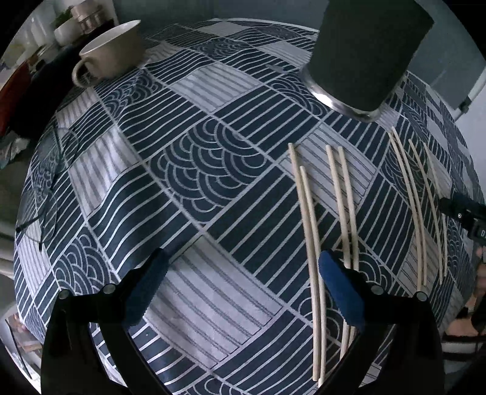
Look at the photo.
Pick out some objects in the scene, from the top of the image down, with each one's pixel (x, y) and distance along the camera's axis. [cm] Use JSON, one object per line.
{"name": "wooden chopstick", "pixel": [350, 202], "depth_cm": 13.3}
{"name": "wooden chopstick", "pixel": [344, 236], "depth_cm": 12.4}

